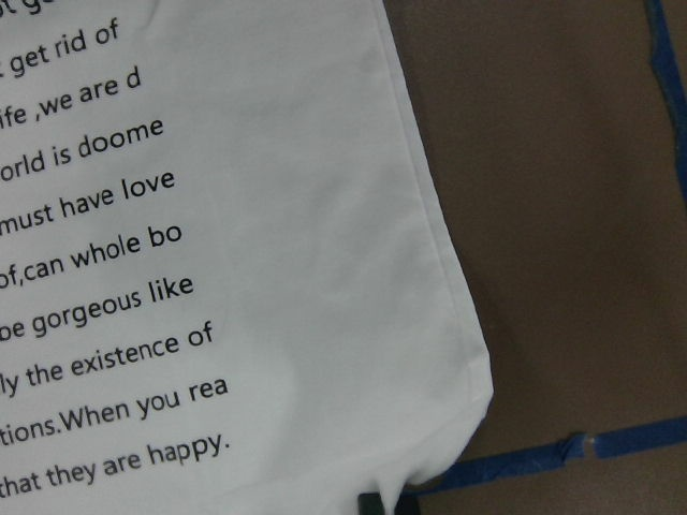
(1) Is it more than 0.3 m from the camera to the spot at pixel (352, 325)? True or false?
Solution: false
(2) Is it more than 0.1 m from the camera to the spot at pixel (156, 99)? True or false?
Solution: true
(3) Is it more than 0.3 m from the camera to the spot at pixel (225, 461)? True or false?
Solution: false
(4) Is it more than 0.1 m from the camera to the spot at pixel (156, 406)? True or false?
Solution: true
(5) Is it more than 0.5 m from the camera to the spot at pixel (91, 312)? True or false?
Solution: false
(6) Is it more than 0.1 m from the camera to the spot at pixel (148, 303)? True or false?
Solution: true
